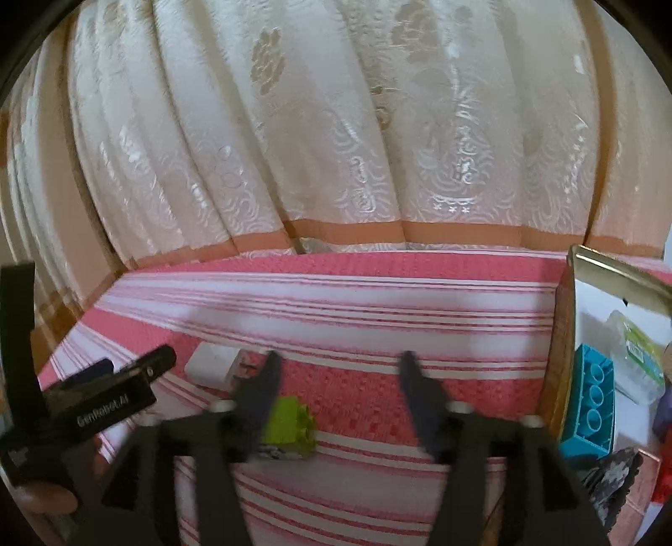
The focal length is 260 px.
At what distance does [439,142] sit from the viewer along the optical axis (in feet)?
0.736

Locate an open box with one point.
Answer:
(563,336)

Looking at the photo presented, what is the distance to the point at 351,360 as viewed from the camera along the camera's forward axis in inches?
7.61

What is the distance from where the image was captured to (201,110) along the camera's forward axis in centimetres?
21.8

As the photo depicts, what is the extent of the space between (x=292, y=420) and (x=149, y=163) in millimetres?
431

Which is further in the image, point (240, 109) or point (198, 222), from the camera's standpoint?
point (198, 222)

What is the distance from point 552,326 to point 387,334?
0.508 feet

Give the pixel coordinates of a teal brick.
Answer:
(588, 403)

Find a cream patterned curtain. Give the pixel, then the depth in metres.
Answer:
(336, 147), 0.246 metres

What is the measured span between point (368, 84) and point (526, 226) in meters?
0.253

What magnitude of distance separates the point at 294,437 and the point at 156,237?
0.460 metres

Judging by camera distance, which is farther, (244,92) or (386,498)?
(244,92)

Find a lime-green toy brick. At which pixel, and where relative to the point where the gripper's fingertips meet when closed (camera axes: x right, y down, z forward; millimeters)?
(292, 424), offset (-25, 34, -9)

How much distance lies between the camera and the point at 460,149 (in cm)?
22.1

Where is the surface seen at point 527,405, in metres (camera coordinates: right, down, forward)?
(0.128, 0.079, 0.127)

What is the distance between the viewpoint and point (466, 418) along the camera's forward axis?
66 mm

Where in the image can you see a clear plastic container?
(634, 361)

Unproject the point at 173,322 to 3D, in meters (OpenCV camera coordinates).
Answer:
(-0.208, 0.042, 0.275)

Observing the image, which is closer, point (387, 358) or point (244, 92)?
point (387, 358)

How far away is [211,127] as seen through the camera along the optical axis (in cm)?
23.4

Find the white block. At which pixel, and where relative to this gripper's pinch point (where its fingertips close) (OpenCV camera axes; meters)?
(210, 363), offset (-0.104, 0.024, 0.055)

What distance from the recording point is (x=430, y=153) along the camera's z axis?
23.6 cm

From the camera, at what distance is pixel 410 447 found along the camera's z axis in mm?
130
